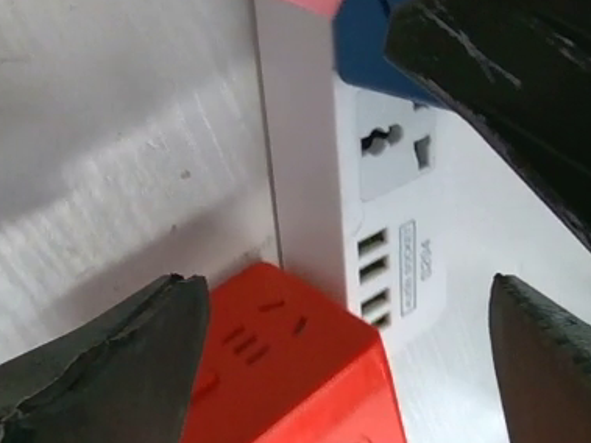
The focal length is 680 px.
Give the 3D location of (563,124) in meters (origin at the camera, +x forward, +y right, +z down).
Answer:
(0.111, 0.045, -0.017)

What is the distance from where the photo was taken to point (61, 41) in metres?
0.17

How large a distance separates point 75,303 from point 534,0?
141 millimetres

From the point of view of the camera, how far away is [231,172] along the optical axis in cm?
20.8

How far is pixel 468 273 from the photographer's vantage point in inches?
12.03

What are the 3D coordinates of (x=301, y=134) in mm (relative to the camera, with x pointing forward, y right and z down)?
(195, 2, -25)

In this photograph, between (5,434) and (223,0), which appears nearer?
(5,434)

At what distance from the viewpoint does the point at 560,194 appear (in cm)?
10.9

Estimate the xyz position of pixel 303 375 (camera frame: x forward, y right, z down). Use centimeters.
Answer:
(17.9, 0.2, 4.0)

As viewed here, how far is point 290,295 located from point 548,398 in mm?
110

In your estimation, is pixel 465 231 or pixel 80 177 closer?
pixel 80 177

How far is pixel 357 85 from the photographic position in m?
0.17

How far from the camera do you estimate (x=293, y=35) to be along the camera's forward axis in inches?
7.12

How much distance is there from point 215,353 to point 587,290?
0.908ft

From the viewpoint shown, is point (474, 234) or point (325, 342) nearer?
point (325, 342)

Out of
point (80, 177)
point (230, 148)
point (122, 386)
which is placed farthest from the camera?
point (230, 148)

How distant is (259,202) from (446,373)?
0.15 m

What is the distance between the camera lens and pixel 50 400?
3.28 inches

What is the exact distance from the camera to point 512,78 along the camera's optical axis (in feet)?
0.39

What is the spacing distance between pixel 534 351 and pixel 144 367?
0.06 m

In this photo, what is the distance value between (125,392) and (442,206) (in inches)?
5.70

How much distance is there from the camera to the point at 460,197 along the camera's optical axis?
0.935 ft

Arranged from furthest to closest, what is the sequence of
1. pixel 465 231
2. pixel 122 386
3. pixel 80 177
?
pixel 465 231 > pixel 80 177 > pixel 122 386
